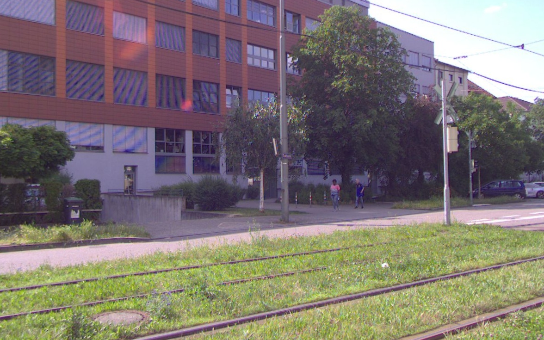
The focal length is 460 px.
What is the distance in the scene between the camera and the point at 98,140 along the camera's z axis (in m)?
33.0

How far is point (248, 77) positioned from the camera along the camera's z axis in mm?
43084

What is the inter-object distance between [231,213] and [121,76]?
19043 mm

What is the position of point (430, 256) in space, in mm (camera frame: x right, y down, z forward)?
(2752, 1448, 8200)

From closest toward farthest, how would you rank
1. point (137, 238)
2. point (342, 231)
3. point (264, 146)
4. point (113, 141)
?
point (342, 231)
point (137, 238)
point (264, 146)
point (113, 141)

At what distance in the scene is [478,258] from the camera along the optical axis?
326 inches

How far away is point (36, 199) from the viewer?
15801mm

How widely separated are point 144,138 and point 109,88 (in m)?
4.54

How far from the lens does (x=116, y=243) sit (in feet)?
39.8

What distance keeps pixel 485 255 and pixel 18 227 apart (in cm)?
1185

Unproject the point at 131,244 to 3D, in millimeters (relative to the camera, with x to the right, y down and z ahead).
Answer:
(-3614, 1827, 11491)

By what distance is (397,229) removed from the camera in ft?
40.8

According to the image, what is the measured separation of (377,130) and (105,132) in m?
19.6

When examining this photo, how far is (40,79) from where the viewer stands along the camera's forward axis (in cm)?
3019

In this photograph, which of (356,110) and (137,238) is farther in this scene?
(356,110)

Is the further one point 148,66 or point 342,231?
point 148,66

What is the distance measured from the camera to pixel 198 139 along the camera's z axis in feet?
129

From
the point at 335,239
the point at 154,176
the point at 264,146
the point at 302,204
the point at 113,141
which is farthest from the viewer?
the point at 154,176

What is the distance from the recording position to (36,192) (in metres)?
15.8

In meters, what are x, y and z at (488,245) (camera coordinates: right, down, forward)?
(4.31, 1.46, 9.49)

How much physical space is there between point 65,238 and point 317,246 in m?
7.33

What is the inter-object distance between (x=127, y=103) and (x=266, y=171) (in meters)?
16.5

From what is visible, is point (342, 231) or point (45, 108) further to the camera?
point (45, 108)
